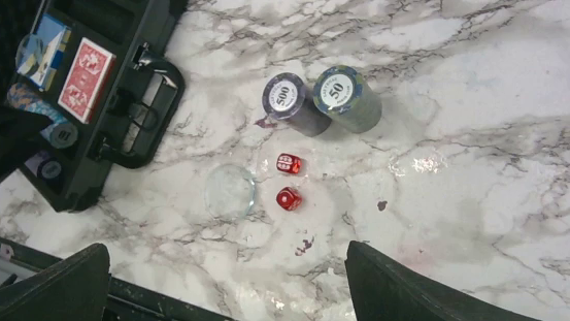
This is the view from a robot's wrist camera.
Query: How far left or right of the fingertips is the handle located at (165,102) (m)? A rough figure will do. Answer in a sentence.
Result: That's 0.08m left.
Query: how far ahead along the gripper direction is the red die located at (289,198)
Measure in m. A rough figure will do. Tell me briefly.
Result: Estimated 0.17m.
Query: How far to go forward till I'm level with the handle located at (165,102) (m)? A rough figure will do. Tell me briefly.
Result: The handle located at (165,102): 0.32m.
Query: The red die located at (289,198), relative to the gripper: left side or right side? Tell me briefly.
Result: Right, judging by the image.
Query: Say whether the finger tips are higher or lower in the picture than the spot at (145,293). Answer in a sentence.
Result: In the picture, the finger tips appear higher than the spot at (145,293).
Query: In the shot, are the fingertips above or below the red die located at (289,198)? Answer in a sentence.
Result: In the shot, the fingertips are below the red die located at (289,198).
